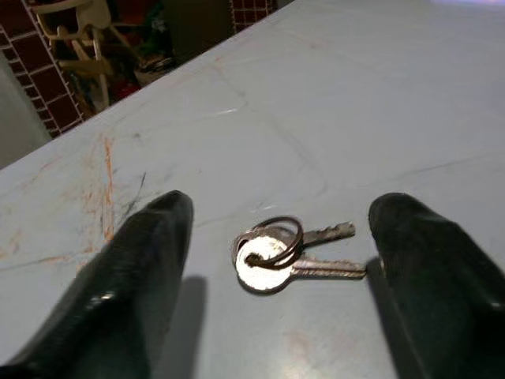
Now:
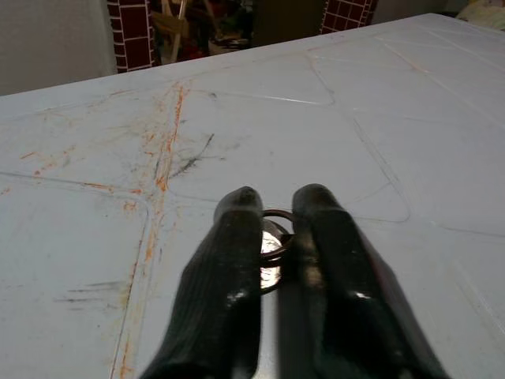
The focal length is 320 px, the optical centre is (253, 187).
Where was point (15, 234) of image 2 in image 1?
out of view
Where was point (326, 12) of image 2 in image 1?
[233, 9]
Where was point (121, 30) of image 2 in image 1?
[39, 95]
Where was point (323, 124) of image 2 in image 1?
[241, 128]
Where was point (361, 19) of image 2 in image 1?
[267, 5]
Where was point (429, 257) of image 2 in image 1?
[347, 214]
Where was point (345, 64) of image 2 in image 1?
[251, 62]
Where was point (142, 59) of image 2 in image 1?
[70, 116]
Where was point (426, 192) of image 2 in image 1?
[338, 158]
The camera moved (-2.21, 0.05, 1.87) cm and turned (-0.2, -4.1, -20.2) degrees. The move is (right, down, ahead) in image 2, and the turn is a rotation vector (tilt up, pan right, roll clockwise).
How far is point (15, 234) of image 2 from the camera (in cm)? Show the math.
Match in image 1: out of view, so can't triangulate
Estimated depth ≈ 11.0 cm
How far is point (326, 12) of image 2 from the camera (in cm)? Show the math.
Match in image 1: (233, 9)
Lens distortion: small
With the camera's turn undone = (233, 9) rotated by (0.2, 4.1, 20.2) degrees = (319, 15)
Parallax in x = 319 - 326 = -7 px, too small to triangulate
Estimated depth ≈ 117.5 cm
